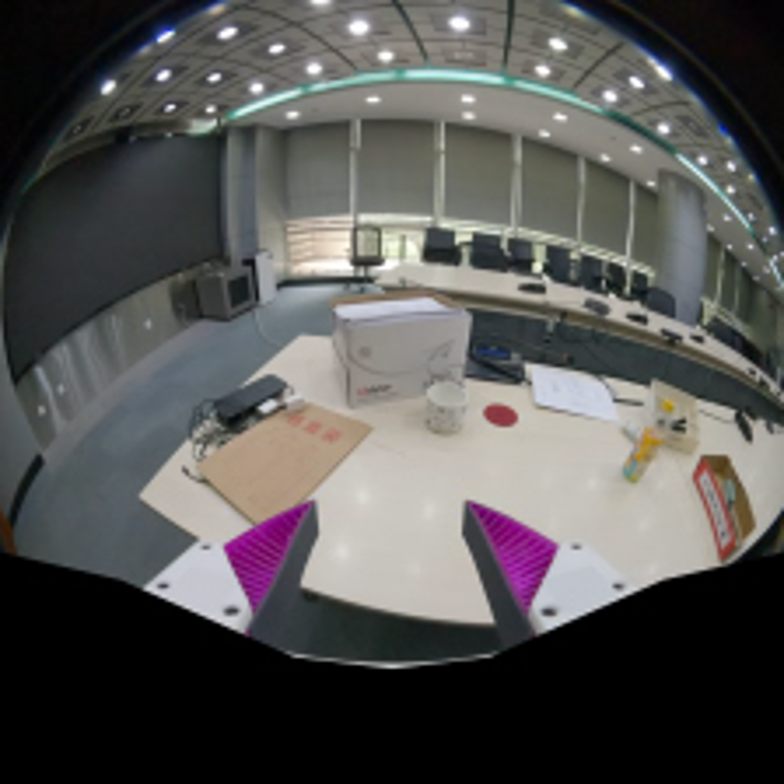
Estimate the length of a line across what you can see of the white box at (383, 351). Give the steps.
Physical span ~ 32.3 cm
Endpoints: (337, 351), (467, 351)
Span in the image = 467 - 337 = 130 px
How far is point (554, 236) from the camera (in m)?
4.543
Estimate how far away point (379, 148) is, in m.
3.906
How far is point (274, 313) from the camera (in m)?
3.648
